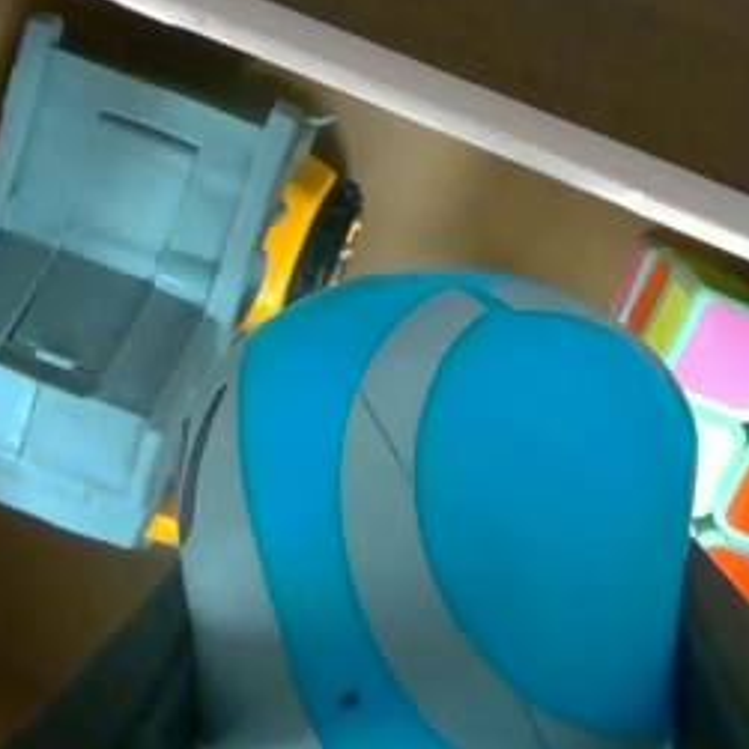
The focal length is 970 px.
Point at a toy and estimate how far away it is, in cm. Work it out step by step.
Pixel: (114, 279)
Edges: (45, 517), (200, 100)
Span in pixels = √((200 - 45)² + (517 - 100)²) = 445 px
Real span ≈ 7.7 cm
Depth = focal length · real span / span in pixels = 970 · 7.7 / 445 = 16.8 cm
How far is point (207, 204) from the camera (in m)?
0.16
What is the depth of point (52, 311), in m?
0.16
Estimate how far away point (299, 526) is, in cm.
7.7
